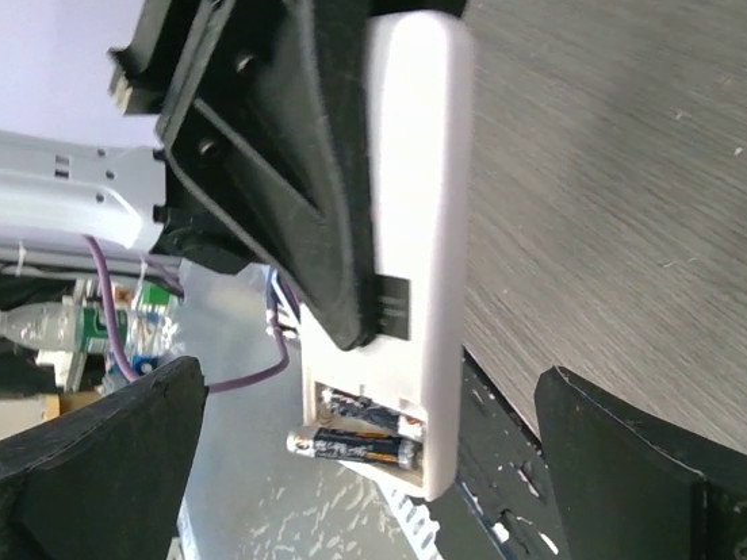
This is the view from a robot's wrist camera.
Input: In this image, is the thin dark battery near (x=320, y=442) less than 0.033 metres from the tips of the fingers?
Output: No
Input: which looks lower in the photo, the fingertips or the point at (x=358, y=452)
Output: The point at (x=358, y=452)
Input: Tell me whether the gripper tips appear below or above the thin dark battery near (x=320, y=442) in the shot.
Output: Above
